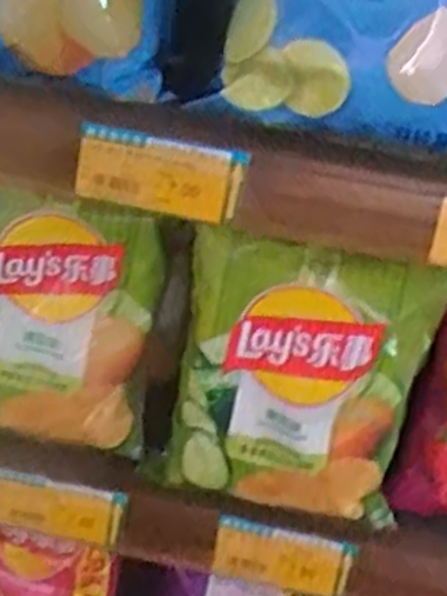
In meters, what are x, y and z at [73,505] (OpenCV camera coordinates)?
(-0.098, 0.135, 0.581)

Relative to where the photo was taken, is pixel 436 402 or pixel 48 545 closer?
pixel 436 402

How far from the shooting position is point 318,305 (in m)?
0.505

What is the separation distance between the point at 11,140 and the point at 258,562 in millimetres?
310

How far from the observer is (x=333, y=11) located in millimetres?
418

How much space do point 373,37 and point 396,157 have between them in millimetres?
64

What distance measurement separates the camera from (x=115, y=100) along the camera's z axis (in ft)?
1.547

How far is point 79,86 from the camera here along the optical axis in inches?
17.91

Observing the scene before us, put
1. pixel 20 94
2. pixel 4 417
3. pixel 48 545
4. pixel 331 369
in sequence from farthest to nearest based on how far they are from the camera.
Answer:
1. pixel 48 545
2. pixel 4 417
3. pixel 331 369
4. pixel 20 94

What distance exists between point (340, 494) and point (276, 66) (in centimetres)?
26.3

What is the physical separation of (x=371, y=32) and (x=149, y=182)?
0.437 feet

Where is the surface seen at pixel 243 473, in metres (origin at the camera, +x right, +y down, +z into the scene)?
(0.012, 0.107, 0.548)

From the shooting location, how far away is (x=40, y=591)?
2.397 feet

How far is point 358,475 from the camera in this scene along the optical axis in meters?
0.541

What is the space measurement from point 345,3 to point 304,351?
19.5 cm

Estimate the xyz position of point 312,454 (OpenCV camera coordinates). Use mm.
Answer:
(52, 91, 529)

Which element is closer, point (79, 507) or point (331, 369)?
point (331, 369)

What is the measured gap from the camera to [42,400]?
560mm

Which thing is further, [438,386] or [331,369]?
[438,386]

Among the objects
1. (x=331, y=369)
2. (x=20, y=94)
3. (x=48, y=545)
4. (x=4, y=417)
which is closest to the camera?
(x=20, y=94)

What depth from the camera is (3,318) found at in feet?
1.809

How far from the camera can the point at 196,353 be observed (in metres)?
0.540

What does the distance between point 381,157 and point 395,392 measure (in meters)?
0.145
